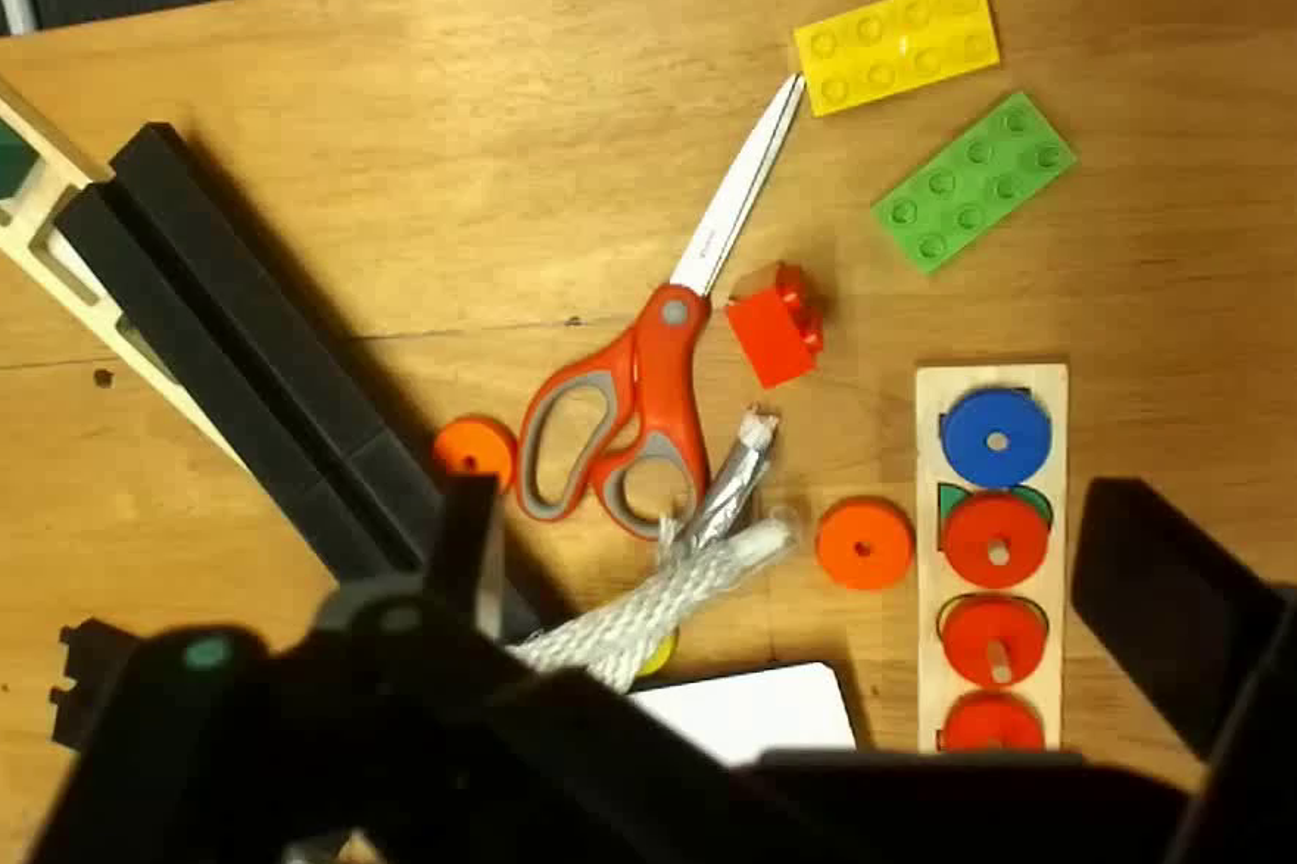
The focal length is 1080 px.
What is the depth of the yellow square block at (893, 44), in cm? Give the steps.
True span ≈ 6.5 cm
Opposite edges: (803, 72), (990, 16)
Span in the image = √((990 - 803)² + (72 - 16)²) = 195 px
Depth = focal length × true span / span in the image = 1080 × 6.5 / 195 = 36.0 cm
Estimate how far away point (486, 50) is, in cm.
42.0
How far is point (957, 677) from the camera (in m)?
0.426
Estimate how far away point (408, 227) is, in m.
0.442
